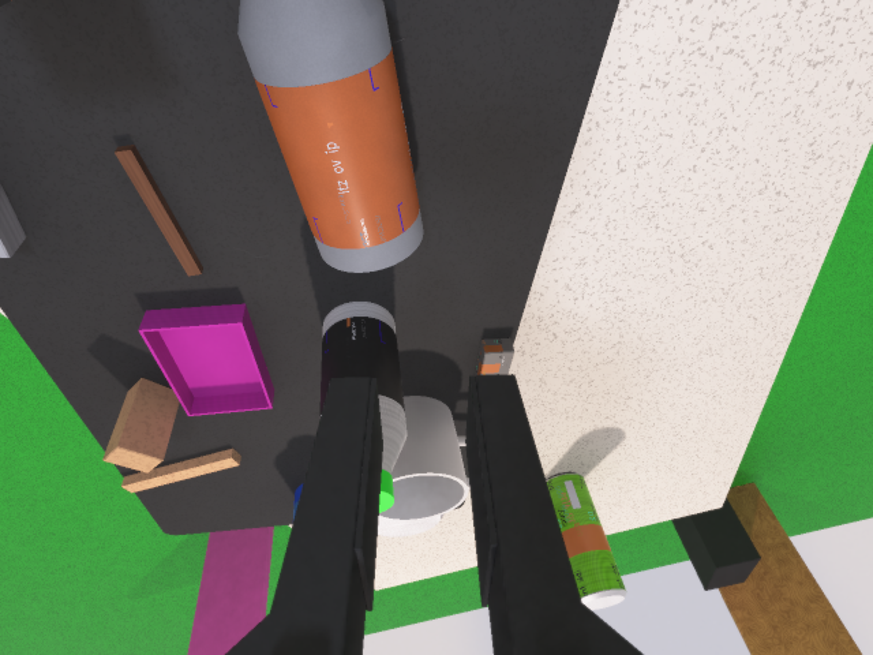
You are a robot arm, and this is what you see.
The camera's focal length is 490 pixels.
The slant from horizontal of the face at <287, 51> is 17 degrees.
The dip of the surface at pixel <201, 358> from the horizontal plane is 0 degrees.
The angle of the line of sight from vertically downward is 46 degrees.
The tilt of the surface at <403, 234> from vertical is 50 degrees.
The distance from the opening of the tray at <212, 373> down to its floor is 1.6 centimeters.
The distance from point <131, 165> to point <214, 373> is 16.7 centimeters.
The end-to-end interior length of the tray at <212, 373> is 9.0 centimeters.
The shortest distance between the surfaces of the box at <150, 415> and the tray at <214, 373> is 0.6 centimeters.
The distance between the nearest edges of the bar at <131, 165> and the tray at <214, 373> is 3.0 centimeters.
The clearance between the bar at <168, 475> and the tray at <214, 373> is 7.9 centimeters.
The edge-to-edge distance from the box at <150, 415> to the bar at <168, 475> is 7.7 centimeters.
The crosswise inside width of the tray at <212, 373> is 5.8 centimeters.
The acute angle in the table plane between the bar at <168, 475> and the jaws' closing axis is 14 degrees.
